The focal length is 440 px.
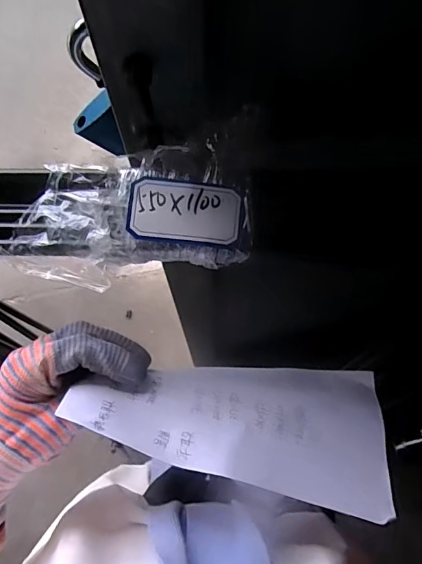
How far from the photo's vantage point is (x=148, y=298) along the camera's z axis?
4.501 ft

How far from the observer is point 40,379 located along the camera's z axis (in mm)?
263

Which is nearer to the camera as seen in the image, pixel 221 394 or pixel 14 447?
pixel 14 447

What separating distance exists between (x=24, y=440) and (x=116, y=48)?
22.5 cm

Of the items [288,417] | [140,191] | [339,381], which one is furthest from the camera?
[339,381]

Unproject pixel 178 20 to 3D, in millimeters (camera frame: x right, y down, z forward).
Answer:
(-16, -129, 218)

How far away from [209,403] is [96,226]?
0.13 meters

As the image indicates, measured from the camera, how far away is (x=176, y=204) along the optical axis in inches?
9.99

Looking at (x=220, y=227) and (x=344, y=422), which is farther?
(x=344, y=422)

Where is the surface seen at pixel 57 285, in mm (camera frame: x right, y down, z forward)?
(-474, 12, 1363)

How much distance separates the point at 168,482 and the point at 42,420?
14.3 centimetres

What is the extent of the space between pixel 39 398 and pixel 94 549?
0.10 meters

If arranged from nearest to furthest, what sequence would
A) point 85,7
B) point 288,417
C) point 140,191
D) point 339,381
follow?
point 85,7 → point 140,191 → point 288,417 → point 339,381

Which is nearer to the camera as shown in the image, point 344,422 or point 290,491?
point 290,491

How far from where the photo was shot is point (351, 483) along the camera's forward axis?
26.6cm

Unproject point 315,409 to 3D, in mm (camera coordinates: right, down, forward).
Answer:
(71, 87, 302)

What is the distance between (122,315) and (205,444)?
3.722 feet

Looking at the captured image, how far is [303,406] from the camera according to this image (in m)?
0.30

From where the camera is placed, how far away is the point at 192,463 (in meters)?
0.26

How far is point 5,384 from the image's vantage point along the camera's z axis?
0.26 meters

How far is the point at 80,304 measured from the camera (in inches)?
54.04

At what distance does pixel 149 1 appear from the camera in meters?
0.20

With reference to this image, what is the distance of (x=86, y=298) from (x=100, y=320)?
0.08 metres
